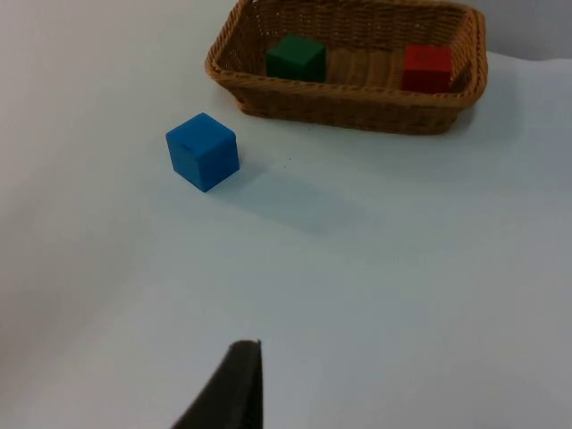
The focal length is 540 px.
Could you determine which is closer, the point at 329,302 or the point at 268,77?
the point at 329,302

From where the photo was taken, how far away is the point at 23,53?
28.65 inches

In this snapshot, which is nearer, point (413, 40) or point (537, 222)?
point (537, 222)

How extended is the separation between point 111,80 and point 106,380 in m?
0.407

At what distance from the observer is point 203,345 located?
436 mm

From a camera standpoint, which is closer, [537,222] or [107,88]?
[537,222]

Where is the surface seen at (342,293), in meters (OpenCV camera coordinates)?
(0.049, 0.055, 0.466)

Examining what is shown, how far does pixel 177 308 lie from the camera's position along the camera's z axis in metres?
0.460

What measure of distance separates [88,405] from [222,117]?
351 mm

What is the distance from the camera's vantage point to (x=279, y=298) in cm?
46.3

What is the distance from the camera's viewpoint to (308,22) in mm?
691

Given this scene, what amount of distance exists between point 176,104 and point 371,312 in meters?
0.355

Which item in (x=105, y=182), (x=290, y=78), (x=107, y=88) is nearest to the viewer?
(x=105, y=182)

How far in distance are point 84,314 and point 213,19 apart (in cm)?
49.1

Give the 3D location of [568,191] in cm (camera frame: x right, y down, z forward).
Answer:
(27.8, -3.8, 54.0)

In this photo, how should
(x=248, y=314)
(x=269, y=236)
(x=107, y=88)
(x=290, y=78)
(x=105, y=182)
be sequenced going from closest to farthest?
(x=248, y=314) → (x=269, y=236) → (x=105, y=182) → (x=290, y=78) → (x=107, y=88)

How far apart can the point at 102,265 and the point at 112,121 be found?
0.697 feet

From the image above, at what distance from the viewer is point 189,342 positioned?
0.438 meters

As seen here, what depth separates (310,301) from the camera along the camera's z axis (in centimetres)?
46.1

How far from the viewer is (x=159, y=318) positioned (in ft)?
1.487

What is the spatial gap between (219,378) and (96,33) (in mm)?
764

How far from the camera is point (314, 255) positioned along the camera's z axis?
1.623 feet

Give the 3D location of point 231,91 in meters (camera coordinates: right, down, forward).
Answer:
(-0.059, -0.153, 0.601)
